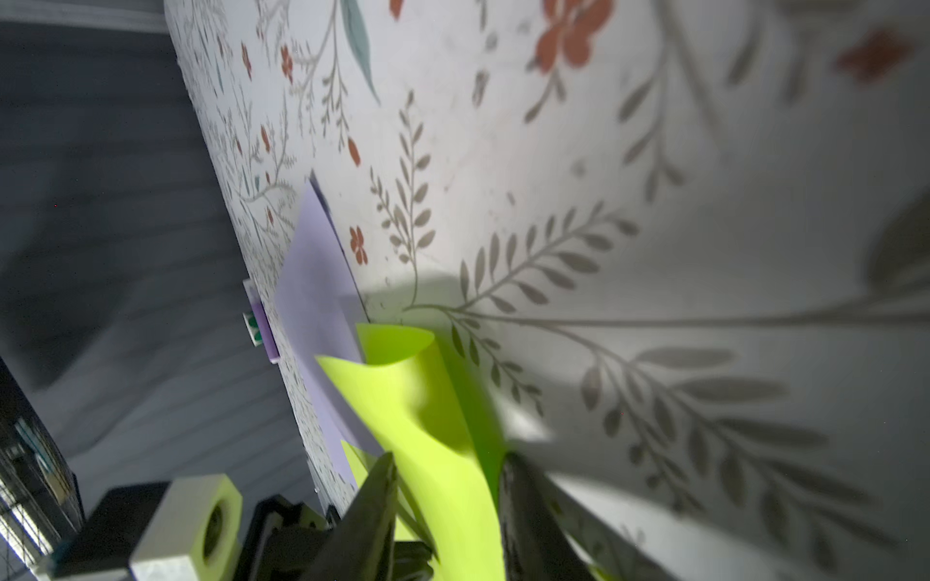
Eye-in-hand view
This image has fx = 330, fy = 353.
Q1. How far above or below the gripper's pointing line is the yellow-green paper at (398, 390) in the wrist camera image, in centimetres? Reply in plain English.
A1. On the wrist cam picture, the yellow-green paper is away from where the fingers aim, vertically, by 0.8cm up.

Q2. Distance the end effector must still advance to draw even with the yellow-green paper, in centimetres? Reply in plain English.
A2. Only counting the approach direction, the yellow-green paper is forward of the fingertip plane by 2.1cm.

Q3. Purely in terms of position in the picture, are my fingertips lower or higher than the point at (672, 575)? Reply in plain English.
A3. The fingertips are higher in the picture.

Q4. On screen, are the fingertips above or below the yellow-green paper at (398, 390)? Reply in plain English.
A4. In the camera image, the fingertips are below the yellow-green paper at (398, 390).

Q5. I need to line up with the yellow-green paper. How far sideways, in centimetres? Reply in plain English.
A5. The side offset from the fingertips to the yellow-green paper works out to 1.8cm to the left.

